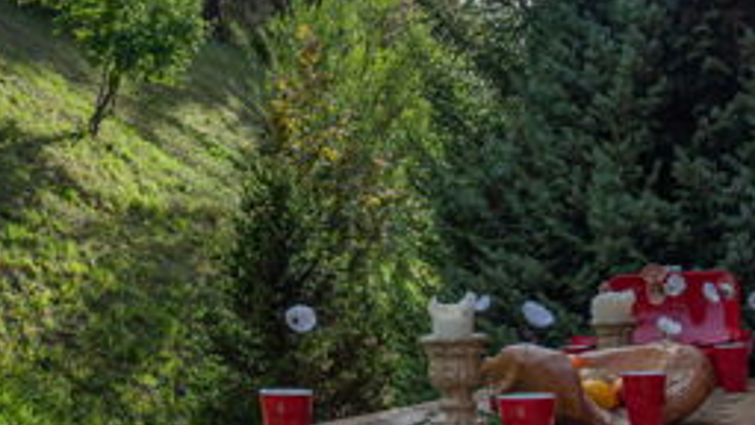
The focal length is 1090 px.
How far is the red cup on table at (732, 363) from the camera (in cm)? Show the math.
Opposite edges: (734, 341), (734, 392)
Real span: about 15.3 cm
Span in the image = 392 - 341 = 51 px
Depth = focal length * real span / span in the image = 1090 * 15.3 / 51 = 327.0 cm
